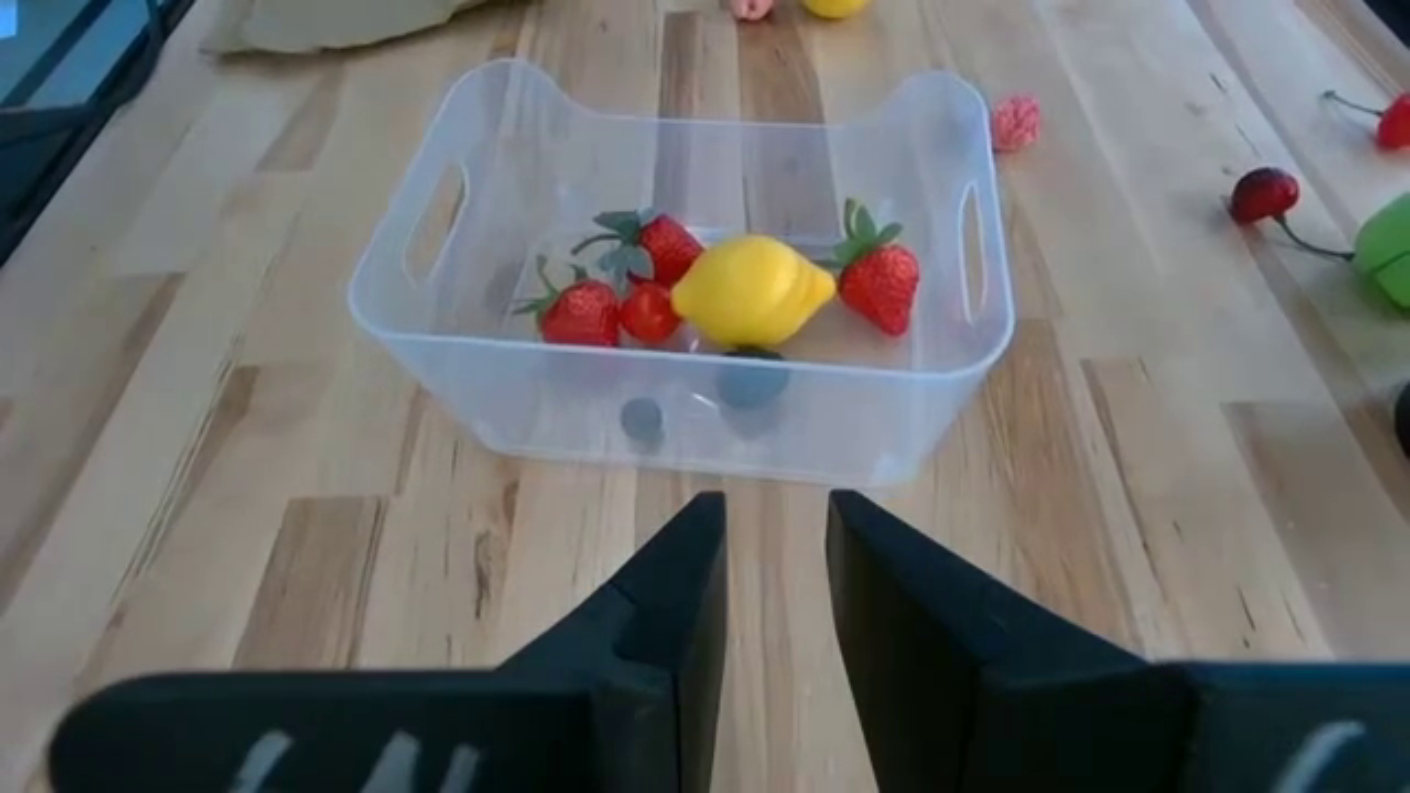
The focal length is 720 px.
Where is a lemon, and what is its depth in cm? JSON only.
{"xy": [752, 289], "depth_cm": 26.7}
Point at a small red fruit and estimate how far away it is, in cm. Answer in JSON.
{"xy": [648, 318], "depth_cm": 28.5}
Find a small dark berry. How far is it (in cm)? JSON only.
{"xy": [752, 386], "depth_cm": 21.2}
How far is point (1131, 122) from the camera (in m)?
0.371
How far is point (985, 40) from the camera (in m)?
0.414
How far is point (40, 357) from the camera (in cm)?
30.7
